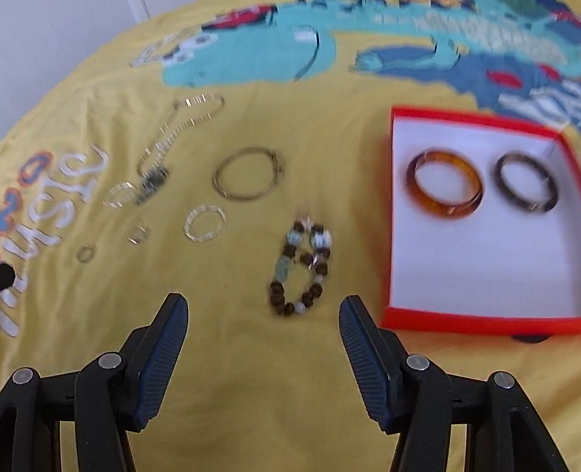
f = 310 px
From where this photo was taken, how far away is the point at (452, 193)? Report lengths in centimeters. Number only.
25.1
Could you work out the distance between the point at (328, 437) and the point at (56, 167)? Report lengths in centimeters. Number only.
48.5
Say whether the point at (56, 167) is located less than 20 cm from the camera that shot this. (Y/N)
N
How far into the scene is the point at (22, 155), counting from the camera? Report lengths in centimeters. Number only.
43.4
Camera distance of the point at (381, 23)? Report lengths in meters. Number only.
0.489
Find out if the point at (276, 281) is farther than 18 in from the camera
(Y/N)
N
